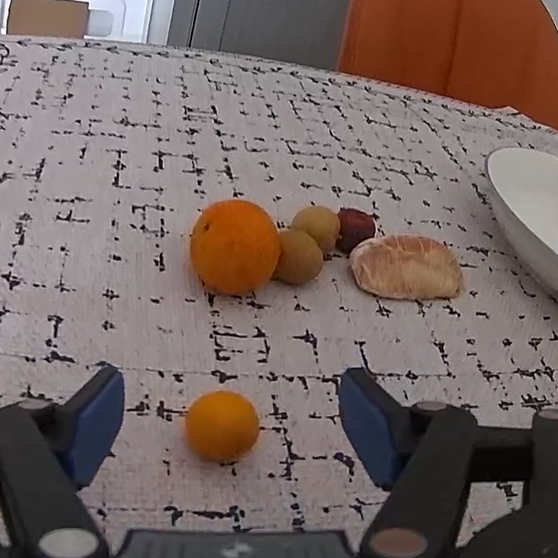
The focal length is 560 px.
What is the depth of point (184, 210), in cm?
29.4
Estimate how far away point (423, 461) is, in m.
0.078
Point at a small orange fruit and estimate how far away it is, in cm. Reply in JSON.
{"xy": [234, 237], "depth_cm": 24.1}
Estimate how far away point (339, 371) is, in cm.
23.4
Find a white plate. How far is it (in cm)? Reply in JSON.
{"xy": [536, 190], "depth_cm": 39.7}
